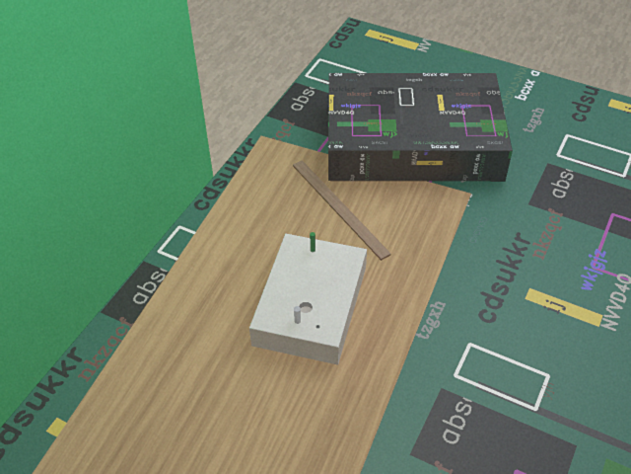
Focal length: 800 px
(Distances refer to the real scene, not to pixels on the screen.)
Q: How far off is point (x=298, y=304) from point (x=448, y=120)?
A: 12.5 inches
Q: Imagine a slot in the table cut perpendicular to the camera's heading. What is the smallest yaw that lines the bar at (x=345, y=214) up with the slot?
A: 56 deg
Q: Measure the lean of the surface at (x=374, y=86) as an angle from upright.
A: 90 deg
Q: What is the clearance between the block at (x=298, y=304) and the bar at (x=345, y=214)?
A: 0.8 inches
